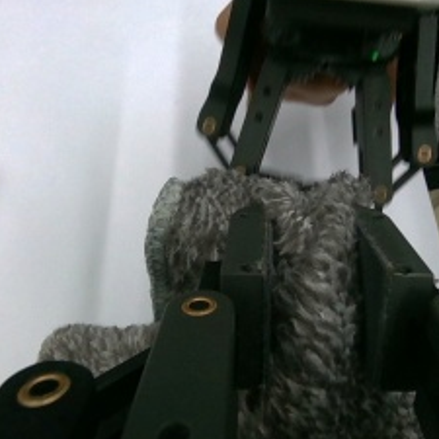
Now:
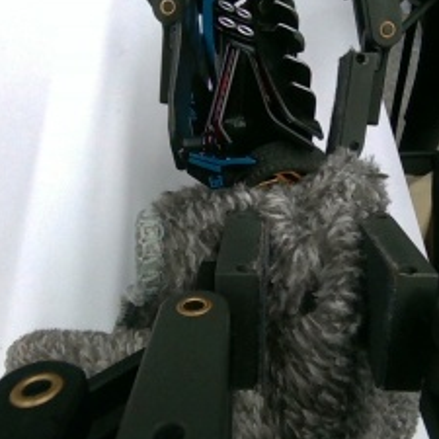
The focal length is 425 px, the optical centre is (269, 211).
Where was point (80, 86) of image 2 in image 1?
[144, 134]
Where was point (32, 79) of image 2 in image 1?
[103, 128]
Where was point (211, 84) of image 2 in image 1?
moved
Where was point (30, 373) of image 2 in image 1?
on the gripper
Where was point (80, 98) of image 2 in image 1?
[144, 145]
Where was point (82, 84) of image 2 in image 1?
[145, 132]
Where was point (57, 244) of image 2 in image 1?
[132, 277]
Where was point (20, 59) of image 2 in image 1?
[92, 111]
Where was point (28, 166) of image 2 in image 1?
[105, 208]
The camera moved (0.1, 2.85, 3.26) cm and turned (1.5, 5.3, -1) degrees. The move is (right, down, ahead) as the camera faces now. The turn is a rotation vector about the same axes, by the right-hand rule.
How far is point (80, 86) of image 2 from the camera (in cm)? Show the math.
Same point in image 1: (144, 134)
Lens distortion: small
Without the rotation = (144, 134) rotated by (-1.5, -5.3, 1) degrees = (102, 141)
Disparity in y = 141 - 86 = 55 px
Pixels from centre = 141 - 211 = -70 px
Depth = (focal length * move down - pixels from centre * move ahead) / disparity = (425 * 2.85 - (-70) * 3.26) / 55 = (1211.25 - (-228.2)) / 55 = 1439.45 / 55 = 26.2 cm
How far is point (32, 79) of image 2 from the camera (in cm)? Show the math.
Same point in image 1: (103, 128)
Lens distortion: small
Without the rotation = (103, 128) rotated by (-1.5, -5.3, 1) degrees = (58, 133)
Disparity in y = 133 - 79 = 54 px
Pixels from centre = 133 - 211 = -78 px
Depth = (focal length * move down - pixels from centre * move ahead) / disparity = (425 * 2.85 - (-78) * 3.26) / 54 = (1211.25 - (-254.28)) / 54 = 1465.53 / 54 = 27.1 cm
